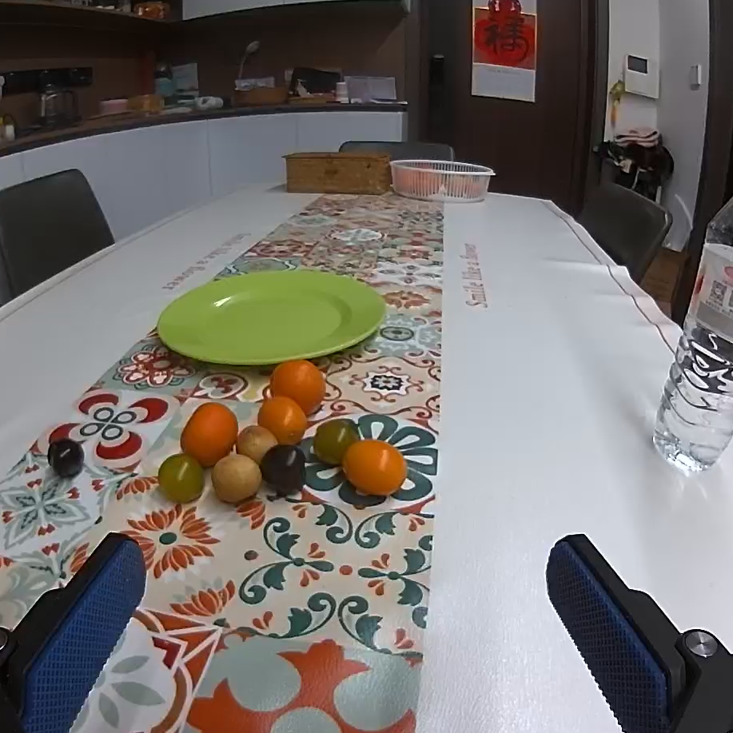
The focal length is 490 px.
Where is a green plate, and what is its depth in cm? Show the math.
Location: (296, 313)
Opposite edges: (158, 325), (383, 310)
Apparent span = √((383 − 158)² + (325 − 310)²) = 225 px
Actual span ≈ 21.8 cm
Distance from the camera = focal length × actual span / apparent span = 490 × 21.8 / 225 = 47.5 cm
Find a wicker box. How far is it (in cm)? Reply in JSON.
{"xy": [309, 173], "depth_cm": 115.5}
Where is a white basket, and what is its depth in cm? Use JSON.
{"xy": [425, 180], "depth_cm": 108.9}
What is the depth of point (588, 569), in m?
0.089
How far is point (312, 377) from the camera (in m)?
0.337
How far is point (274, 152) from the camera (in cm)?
202.2
